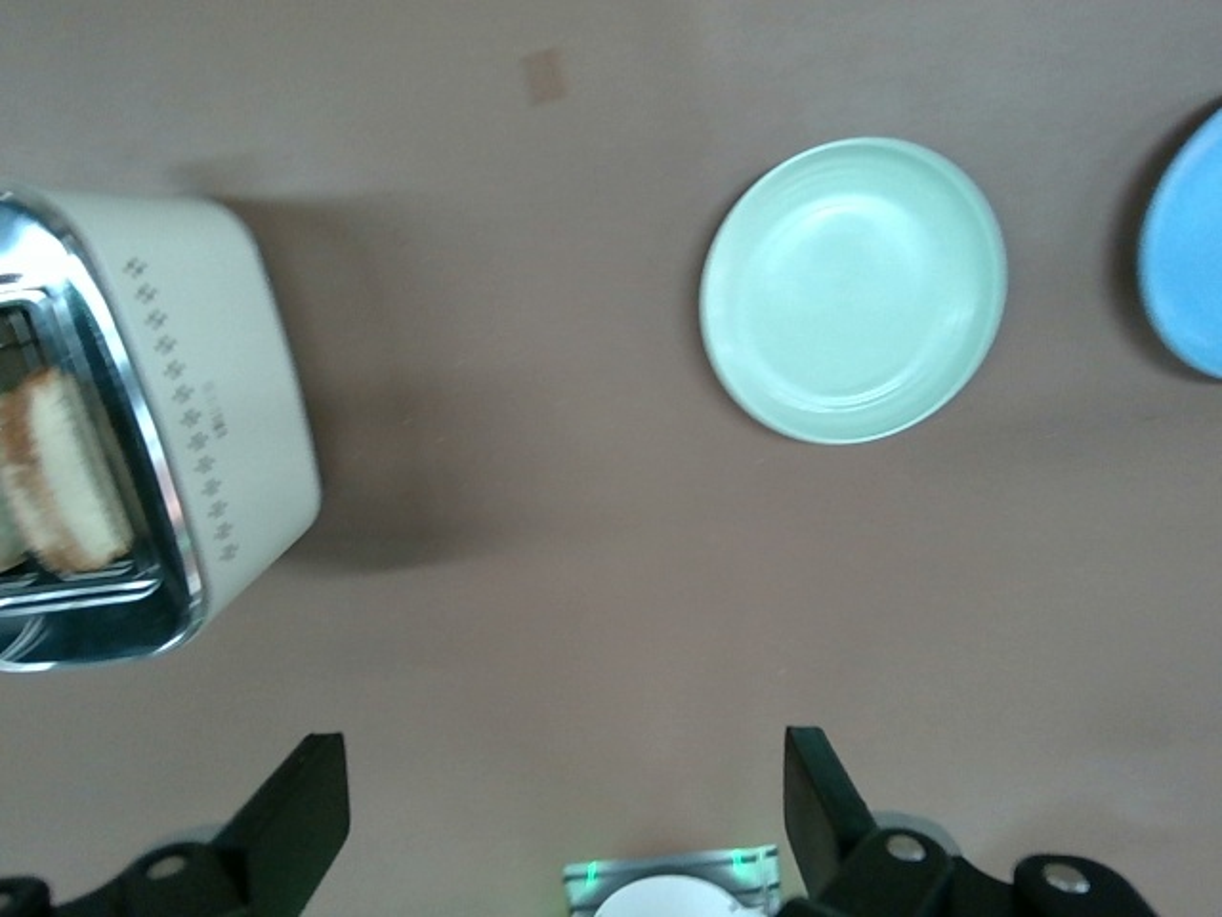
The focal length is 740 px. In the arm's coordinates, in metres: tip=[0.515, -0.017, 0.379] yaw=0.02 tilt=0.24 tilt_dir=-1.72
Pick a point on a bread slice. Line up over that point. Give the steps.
Bread slice: at (62, 491)
Where the gripper would land: (623, 379)
Offset right in the image ~ -0.268 m
Offset up in the image ~ -0.009 m
Image right, in the arm's axes = (cos(yaw), sin(yaw)) = (cos(0.02), sin(0.02)) = (1.000, 0.020)
Image up, in the arm's axes = (-sin(yaw), cos(yaw)) = (-0.020, 1.000)
Move = offset right * image right + offset up * image up = -0.268 * (1.000, 0.020) + (-0.009) * (-0.020, 1.000) = (-0.268, -0.014) m
Goal = tip + move = (0.515, -0.017) + (-0.268, -0.014) = (0.247, -0.031) m
Length of the move = sqrt((-0.268)**2 + (-0.014)**2) = 0.268 m
Lined up already (within 0.02 m)? 0.268 >= 0.02, so no
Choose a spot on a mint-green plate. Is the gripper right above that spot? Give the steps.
Mint-green plate: at (854, 285)
Where the gripper would land: (623, 379)
Offset right in the image ~ 0.158 m
Offset up in the image ~ 0.063 m
Image right, in the arm's axes = (cos(yaw), sin(yaw)) = (cos(0.02), sin(0.02)) = (1.000, 0.020)
Image up, in the arm's axes = (-sin(yaw), cos(yaw)) = (-0.020, 1.000)
Move = offset right * image right + offset up * image up = 0.158 * (1.000, 0.020) + 0.063 * (-0.020, 1.000) = (0.157, 0.066) m
Goal = tip + move = (0.515, -0.017) + (0.157, 0.066) = (0.672, 0.049) m
Length of the move = sqrt(0.157**2 + 0.066**2) = 0.170 m
Lined up (within 0.02 m)? 0.170 >= 0.02, so no
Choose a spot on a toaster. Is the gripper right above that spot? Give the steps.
Toaster: at (138, 300)
Where the gripper would land: (623, 379)
Offset right in the image ~ -0.238 m
Offset up in the image ~ 0.077 m
Image right, in the arm's axes = (cos(yaw), sin(yaw)) = (cos(0.02), sin(0.02)) = (1.000, 0.020)
Image up, in the arm's axes = (-sin(yaw), cos(yaw)) = (-0.020, 1.000)
Move = offset right * image right + offset up * image up = -0.238 * (1.000, 0.020) + 0.077 * (-0.020, 1.000) = (-0.240, 0.072) m
Goal = tip + move = (0.515, -0.017) + (-0.240, 0.072) = (0.275, 0.055) m
Length of the move = sqrt((-0.240)**2 + 0.072**2) = 0.251 m
Lined up (within 0.02 m)? 0.251 >= 0.02, so no
